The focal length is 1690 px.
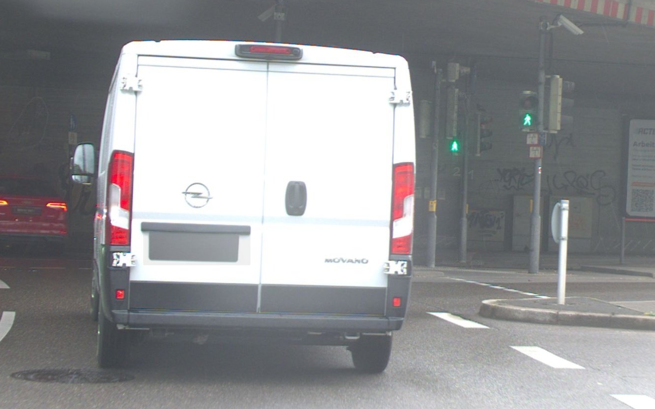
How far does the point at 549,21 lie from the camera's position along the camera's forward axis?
27.9 metres

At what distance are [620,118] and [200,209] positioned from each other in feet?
115

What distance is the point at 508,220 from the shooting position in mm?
44393

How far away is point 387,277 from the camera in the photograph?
1069 cm

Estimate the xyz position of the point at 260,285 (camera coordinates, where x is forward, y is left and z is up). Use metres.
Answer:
(10.56, 0.42, -0.50)

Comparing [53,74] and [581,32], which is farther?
[53,74]

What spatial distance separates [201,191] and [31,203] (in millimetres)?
18524

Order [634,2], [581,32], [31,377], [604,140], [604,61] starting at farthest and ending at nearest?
[604,140], [604,61], [581,32], [634,2], [31,377]

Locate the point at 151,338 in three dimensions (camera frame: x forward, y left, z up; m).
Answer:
(10.56, 1.09, -0.82)

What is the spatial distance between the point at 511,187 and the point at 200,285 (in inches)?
1365

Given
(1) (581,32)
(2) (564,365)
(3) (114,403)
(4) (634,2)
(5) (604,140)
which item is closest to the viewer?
(3) (114,403)

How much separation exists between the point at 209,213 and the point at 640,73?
92.5 ft

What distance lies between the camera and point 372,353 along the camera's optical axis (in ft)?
37.2

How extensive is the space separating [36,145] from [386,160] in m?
36.8

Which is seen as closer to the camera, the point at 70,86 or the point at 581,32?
the point at 581,32

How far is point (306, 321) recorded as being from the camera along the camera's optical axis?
35.0 feet

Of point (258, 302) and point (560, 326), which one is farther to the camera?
point (560, 326)

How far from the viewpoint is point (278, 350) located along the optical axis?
11517 mm

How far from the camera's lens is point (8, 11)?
36353 mm

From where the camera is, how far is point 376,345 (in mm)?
10625

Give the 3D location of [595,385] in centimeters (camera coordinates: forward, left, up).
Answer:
(1174, -186, -125)

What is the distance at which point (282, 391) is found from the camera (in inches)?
421

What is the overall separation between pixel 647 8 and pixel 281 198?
17385 millimetres
